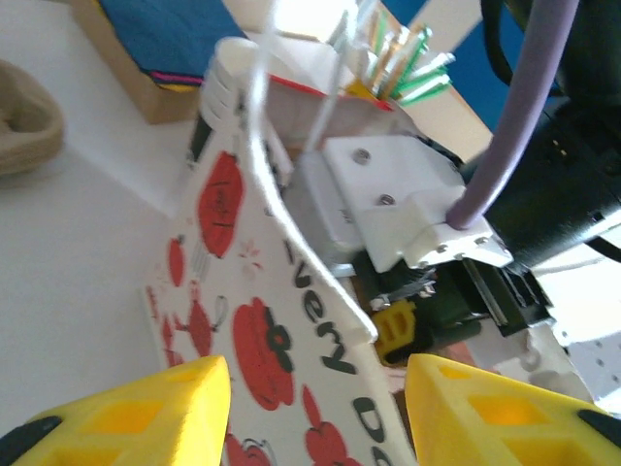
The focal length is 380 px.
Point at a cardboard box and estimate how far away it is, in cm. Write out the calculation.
Location: (160, 106)
Edge pixels: (82, 29), (189, 119)
Size in the image = sqrt((189 - 82)**2 + (119 - 29)**2) = 140 px
Real size ~ 18.1 cm
Distance = focal length * real size / size in the image = 380 * 18.1 / 140 = 49.1 cm
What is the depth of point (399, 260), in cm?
11.2
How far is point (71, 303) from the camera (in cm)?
32.3
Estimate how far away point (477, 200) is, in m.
0.09
